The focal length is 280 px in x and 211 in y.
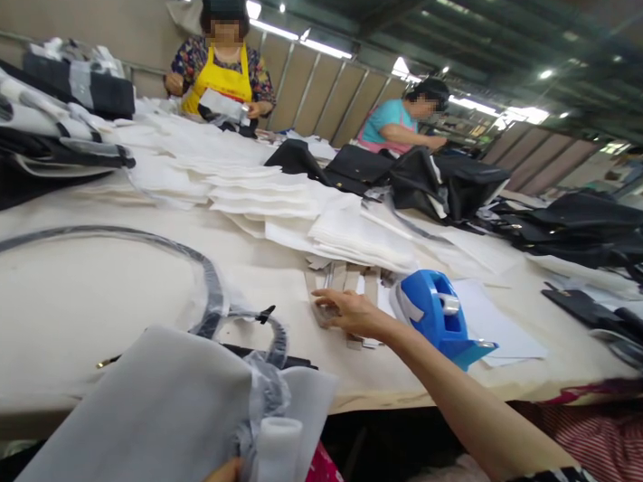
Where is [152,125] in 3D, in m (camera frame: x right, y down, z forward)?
(-0.561, -0.501, 0.944)

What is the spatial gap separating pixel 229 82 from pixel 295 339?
1.58 meters

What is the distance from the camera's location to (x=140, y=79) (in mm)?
1988

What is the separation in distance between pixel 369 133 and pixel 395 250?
1.54m

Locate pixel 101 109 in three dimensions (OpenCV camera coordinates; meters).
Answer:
(-0.671, -0.523, 0.860)

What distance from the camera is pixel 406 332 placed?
0.34 meters

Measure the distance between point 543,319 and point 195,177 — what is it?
0.96 meters

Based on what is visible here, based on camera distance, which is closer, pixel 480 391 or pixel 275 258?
pixel 480 391

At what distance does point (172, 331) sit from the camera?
227mm

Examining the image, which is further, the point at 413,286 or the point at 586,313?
the point at 586,313

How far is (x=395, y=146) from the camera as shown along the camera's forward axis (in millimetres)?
1888

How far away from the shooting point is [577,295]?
0.90 m

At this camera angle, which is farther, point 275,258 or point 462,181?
point 462,181

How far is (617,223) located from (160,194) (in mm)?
1582

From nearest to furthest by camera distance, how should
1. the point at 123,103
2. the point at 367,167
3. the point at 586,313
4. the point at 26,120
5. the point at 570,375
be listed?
1. the point at 26,120
2. the point at 570,375
3. the point at 586,313
4. the point at 123,103
5. the point at 367,167

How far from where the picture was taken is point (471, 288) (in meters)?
0.69

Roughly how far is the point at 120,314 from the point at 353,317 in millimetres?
304

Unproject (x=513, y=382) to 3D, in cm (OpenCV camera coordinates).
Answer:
(32.6, 32.2, 48.1)

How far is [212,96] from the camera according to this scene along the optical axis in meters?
1.29

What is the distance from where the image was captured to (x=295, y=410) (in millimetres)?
258

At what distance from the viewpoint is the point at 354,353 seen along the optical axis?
40.2 centimetres

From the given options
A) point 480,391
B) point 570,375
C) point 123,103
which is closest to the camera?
point 480,391

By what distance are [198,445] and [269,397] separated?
3.53 inches
